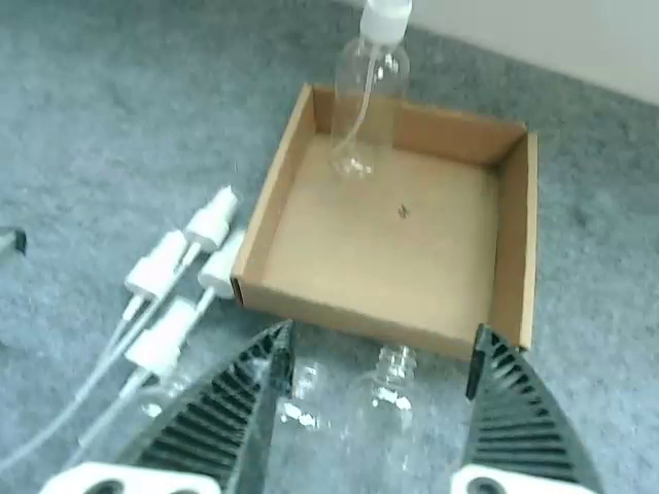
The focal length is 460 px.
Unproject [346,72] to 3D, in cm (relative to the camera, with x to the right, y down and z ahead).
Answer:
(0.3, -9.8, 26.0)

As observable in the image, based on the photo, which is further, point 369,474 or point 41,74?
point 41,74

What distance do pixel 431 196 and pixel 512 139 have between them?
0.209 ft

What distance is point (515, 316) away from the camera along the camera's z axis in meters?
0.245

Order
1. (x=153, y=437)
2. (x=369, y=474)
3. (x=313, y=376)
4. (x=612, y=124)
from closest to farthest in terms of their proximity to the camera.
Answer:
(x=153, y=437)
(x=369, y=474)
(x=313, y=376)
(x=612, y=124)

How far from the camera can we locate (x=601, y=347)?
0.276 metres

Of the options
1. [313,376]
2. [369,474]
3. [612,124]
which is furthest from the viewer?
[612,124]

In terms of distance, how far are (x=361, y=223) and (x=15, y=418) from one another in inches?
8.51

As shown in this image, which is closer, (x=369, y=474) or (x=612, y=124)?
(x=369, y=474)

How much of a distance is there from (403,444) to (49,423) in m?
0.180

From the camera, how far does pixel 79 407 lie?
0.239m

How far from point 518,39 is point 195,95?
26.4 centimetres

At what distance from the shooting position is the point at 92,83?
1.137 ft

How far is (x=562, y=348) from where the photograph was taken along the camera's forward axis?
274 millimetres

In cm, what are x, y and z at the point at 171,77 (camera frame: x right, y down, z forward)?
(-12.9, -13.0, 35.5)

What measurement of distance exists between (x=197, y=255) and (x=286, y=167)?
0.253 ft

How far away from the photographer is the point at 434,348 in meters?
0.256

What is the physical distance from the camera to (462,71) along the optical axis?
381mm

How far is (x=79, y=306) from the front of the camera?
26.4 centimetres

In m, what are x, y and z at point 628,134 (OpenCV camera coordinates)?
(0.223, -0.088, 0.362)

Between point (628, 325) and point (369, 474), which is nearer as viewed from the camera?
point (369, 474)

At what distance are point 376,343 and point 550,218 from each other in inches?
5.99

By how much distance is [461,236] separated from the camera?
0.304 m
